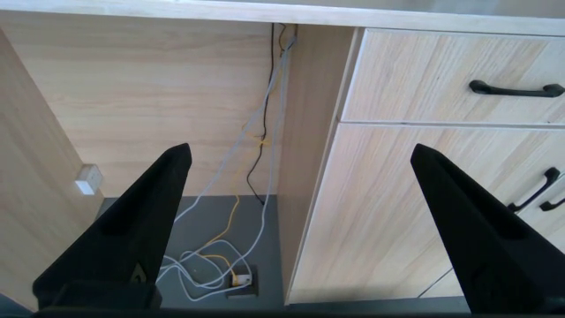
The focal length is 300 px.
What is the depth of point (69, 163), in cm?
102.9
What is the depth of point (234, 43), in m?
0.83
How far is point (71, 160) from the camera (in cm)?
104.5
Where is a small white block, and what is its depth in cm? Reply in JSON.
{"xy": [89, 180], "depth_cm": 109.4}
